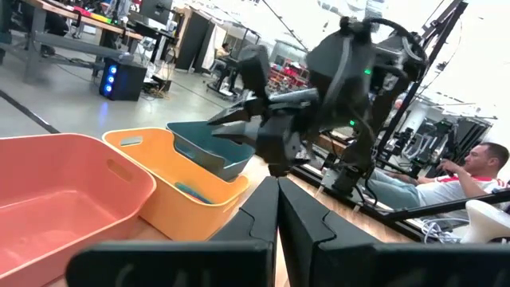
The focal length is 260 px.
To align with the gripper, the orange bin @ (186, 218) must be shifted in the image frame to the right.
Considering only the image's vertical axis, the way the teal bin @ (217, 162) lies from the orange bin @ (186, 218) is up.
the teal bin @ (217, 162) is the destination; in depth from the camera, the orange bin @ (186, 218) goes farther
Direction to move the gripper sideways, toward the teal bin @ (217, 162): left.
